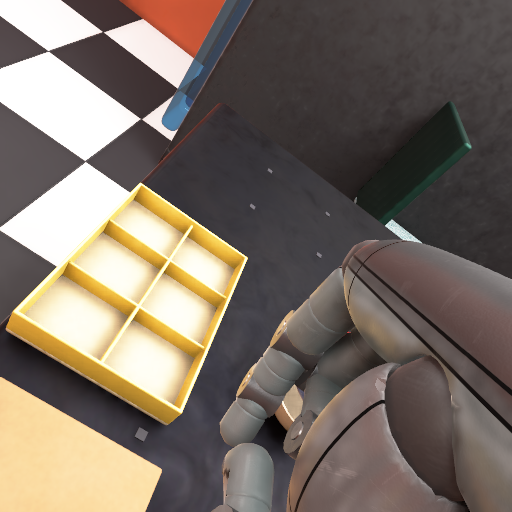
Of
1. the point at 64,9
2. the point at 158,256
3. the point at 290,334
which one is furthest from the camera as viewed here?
the point at 64,9

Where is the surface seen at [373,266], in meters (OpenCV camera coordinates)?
(0.032, 0.003, 0.122)

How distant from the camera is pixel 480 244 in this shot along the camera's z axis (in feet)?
5.928

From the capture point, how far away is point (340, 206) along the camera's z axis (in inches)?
38.93

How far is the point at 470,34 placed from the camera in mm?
1401

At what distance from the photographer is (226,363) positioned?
538mm

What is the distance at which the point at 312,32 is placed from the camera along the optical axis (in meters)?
1.502

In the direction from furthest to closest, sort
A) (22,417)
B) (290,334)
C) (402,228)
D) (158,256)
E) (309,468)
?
1. (402,228)
2. (158,256)
3. (22,417)
4. (290,334)
5. (309,468)

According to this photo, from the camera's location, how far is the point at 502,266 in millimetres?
1841

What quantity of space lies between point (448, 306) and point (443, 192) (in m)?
1.786

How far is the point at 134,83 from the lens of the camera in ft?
7.458

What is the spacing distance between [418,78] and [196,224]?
4.051ft

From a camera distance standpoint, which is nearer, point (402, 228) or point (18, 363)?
point (18, 363)

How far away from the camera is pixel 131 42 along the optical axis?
252.7 cm

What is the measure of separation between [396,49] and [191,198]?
3.710ft

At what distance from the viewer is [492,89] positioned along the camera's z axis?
1.475 meters

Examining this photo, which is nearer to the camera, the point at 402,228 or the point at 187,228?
the point at 187,228

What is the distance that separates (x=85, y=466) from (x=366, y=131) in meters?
1.580

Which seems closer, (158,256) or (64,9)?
(158,256)

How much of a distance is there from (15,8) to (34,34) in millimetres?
185

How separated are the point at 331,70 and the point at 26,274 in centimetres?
120.1

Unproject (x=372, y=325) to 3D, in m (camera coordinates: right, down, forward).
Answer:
(0.029, 0.018, 0.112)

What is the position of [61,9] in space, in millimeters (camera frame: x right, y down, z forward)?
(-1017, -1288, 2313)
